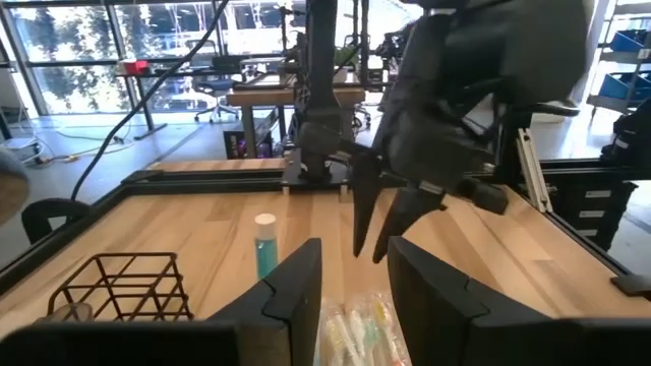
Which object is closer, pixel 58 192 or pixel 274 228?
pixel 274 228

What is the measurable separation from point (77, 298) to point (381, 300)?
347 millimetres

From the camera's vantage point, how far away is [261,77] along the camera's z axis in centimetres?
218.1

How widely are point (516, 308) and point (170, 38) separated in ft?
15.26

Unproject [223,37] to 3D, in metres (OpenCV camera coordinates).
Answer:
(-1.180, -1.690, 3.710)

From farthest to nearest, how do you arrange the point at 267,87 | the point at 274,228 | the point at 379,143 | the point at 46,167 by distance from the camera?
the point at 46,167, the point at 267,87, the point at 274,228, the point at 379,143

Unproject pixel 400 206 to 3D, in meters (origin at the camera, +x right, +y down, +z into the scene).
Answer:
(0.063, 0.018, 0.287)

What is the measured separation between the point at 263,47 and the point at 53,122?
9.318 ft

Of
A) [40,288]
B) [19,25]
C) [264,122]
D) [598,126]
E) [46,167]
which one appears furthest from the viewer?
[19,25]

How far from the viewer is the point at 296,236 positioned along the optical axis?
47.9 centimetres

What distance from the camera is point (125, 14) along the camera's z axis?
12.501 feet

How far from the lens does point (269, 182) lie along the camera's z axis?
24.56 inches

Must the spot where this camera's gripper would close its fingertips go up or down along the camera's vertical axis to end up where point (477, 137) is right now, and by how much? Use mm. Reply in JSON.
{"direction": "up", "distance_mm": 52}

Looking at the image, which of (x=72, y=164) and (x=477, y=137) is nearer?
(x=477, y=137)

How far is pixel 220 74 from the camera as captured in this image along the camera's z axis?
11.695 feet

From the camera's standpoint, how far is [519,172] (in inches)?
23.41

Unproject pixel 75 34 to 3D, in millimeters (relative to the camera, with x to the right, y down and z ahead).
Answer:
(-2992, -1811, 3876)

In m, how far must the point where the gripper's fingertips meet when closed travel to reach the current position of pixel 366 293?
0.28

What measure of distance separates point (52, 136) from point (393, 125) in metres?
4.86

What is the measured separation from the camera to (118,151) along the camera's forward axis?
3.40 m

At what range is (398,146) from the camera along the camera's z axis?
0.23 m

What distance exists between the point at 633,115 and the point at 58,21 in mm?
5244

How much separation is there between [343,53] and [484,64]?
194.9cm

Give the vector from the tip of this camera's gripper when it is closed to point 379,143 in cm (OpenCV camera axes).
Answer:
(3.2, -5.3, 15.4)

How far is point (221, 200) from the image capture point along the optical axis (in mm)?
595

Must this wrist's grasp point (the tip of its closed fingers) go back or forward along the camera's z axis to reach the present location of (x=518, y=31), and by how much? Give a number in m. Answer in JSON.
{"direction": "forward", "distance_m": 0.075}

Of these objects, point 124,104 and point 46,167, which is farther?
point 124,104
